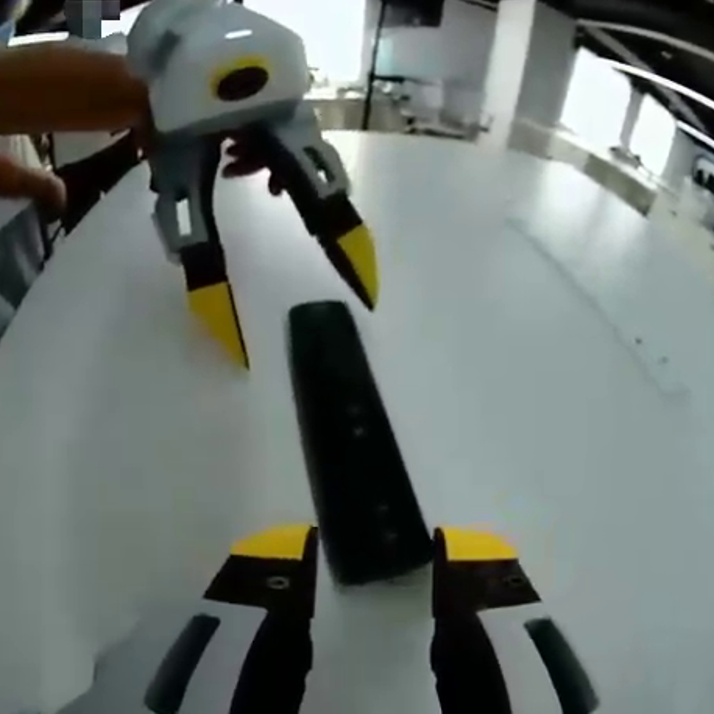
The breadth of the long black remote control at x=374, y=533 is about 4 cm.
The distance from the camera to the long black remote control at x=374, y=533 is 11 cm.
